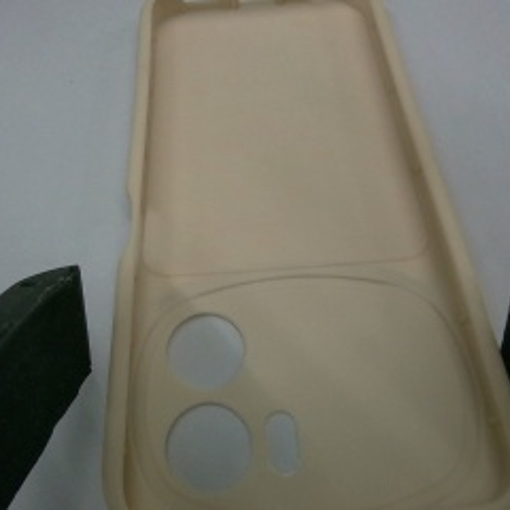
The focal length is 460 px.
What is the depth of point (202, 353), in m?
0.09
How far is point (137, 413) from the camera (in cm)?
9.0
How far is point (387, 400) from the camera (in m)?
0.09
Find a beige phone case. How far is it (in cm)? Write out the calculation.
Location: (302, 266)
Edge pixels: (122, 255), (466, 255)
Span in the image = 466 - 122 = 344 px
Physical span: about 8.0 cm
Depth = focal length * physical span / span in the image = 460 * 8.0 / 344 = 10.7 cm
